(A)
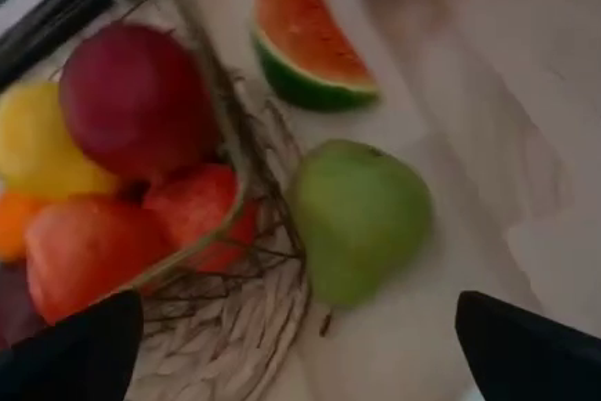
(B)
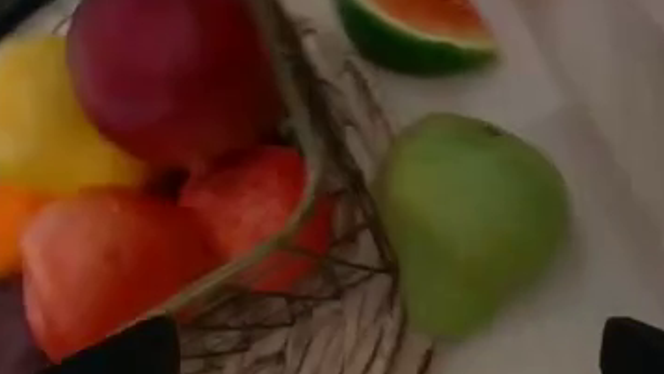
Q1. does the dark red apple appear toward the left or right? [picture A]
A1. left

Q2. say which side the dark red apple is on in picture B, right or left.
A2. left

